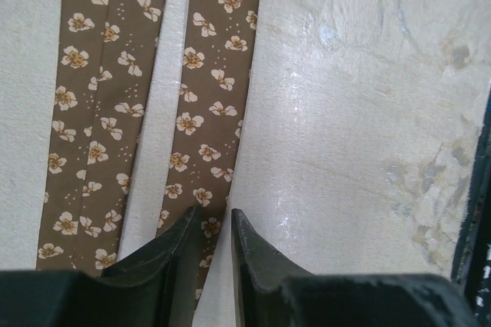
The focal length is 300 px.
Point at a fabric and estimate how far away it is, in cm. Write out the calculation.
Pixel: (219, 42)
Endpoints: (173, 142), (237, 151)
Apparent span = √((237 − 173)² + (151 − 142)²) = 65 px
True span ≈ 3.3 cm
Distance from the camera = focal length × true span / apparent span = 300 × 3.3 / 65 = 15.2 cm
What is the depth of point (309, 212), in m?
0.168
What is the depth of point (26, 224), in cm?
14.9
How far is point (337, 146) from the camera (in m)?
0.164
